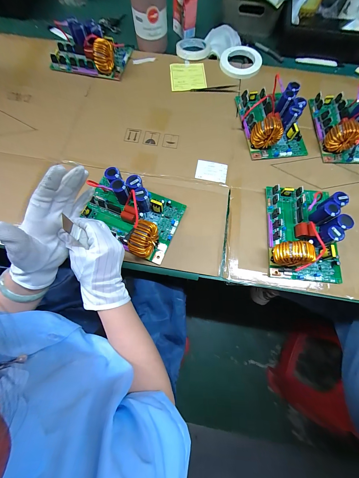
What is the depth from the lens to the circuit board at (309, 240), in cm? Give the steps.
Opposite edges: (302, 186), (302, 280)
Real span across the line of sight ≈ 18.3 cm
Apparent span = 280 − 186 = 94 px
Focal length ≈ 200 px
Depth = focal length × real span / apparent span = 200 × 18.3 / 94 = 38.9 cm
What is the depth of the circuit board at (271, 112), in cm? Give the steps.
Opposite edges: (276, 74), (276, 158)
Real span across the line of sight ≈ 20.1 cm
Apparent span = 158 − 74 = 84 px
Depth = focal length × real span / apparent span = 200 × 20.1 / 84 = 47.9 cm
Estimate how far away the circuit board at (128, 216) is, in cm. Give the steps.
Opposite edges: (87, 182), (172, 237)
Real span across the line of sight ≈ 19.4 cm
Apparent span = √((172 − 87)² + (237 − 182)²) = 101 px
Depth = focal length × real span / apparent span = 200 × 19.4 / 101 = 38.4 cm
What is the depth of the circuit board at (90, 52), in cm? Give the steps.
Opposite edges: (53, 33), (131, 47)
Real span across the line of sight ≈ 20.3 cm
Apparent span = √((131 − 53)² + (47 − 33)²) = 79 px
Depth = focal length × real span / apparent span = 200 × 20.3 / 79 = 51.4 cm
